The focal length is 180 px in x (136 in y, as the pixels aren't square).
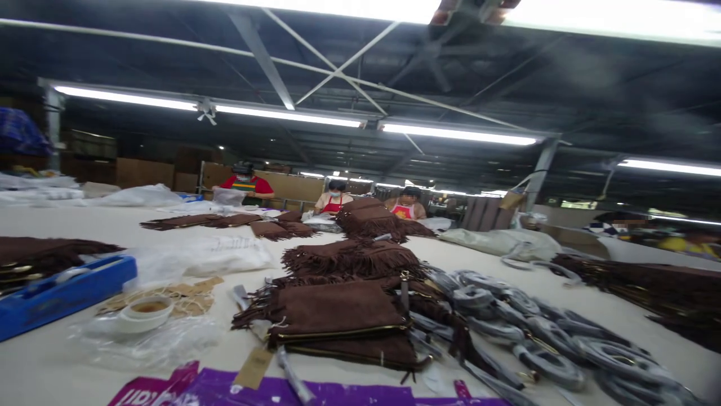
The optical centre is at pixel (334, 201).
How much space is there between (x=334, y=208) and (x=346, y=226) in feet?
2.944

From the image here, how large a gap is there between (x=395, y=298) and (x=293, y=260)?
408 millimetres

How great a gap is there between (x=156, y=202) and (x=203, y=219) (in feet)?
2.040

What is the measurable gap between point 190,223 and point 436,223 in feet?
6.447

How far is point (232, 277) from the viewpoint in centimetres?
55.6

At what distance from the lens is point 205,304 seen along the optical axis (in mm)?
435

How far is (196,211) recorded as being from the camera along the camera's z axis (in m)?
1.327

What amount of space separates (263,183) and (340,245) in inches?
65.76

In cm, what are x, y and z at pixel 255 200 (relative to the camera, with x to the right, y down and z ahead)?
(-95.0, -2.1, 213.1)

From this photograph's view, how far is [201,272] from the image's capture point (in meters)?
0.542

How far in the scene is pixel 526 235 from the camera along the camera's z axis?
133.5 centimetres

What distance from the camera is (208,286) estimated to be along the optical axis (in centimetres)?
50.5

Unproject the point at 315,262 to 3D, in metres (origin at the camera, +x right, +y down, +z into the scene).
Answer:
(-0.074, 0.302, 0.664)

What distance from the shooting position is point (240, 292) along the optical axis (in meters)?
0.479

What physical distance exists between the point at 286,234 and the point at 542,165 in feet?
6.563

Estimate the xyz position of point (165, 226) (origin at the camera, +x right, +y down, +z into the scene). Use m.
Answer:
(-0.910, 0.179, 0.950)

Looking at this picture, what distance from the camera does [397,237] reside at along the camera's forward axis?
116.5 centimetres

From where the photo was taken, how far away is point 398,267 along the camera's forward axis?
2.108ft
